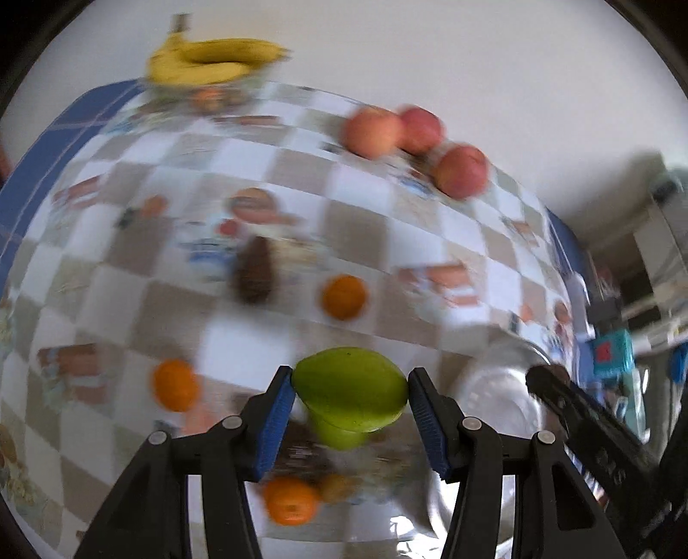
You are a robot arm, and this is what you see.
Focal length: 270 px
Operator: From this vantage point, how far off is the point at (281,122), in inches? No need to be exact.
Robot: Approx. 11 in
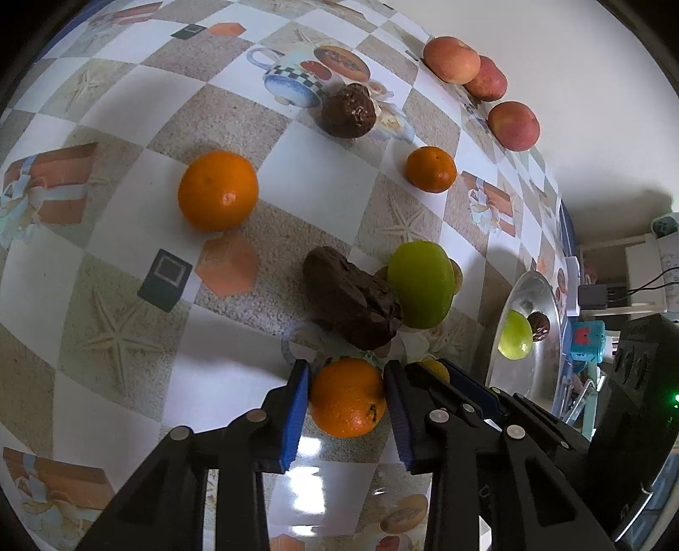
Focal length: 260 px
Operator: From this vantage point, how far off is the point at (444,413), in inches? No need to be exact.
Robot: Approx. 3 in
